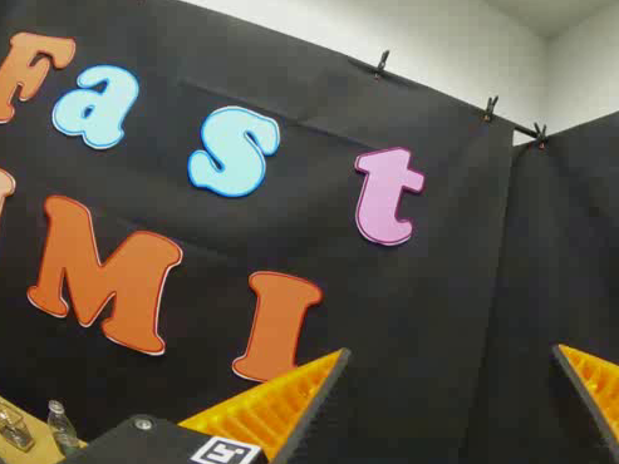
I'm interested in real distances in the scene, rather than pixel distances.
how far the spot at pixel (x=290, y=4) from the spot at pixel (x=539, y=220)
approximately 150.8 centimeters
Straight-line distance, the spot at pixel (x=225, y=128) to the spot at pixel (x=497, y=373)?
approximately 94.0 centimeters
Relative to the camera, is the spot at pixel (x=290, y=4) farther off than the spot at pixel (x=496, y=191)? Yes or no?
yes
